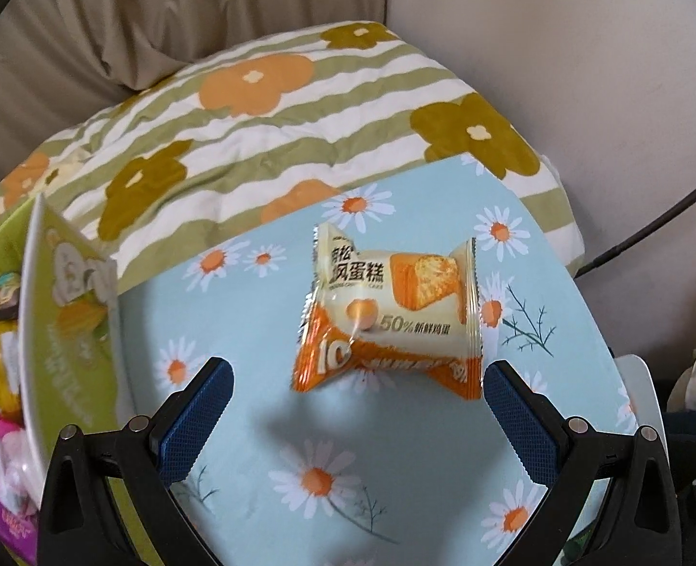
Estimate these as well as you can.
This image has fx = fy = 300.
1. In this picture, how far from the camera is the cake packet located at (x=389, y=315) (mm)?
156mm.
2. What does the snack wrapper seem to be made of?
Shiny plastic film
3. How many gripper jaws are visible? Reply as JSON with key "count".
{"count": 2}
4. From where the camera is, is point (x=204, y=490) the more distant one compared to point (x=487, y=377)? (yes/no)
Yes.
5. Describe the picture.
A wrapped cake snack lies on a light blue daisy-print surface between black gripper jaws, with a green box on the left and striped floral fabric behind.
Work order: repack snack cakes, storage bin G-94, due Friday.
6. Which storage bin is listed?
Bin G-94
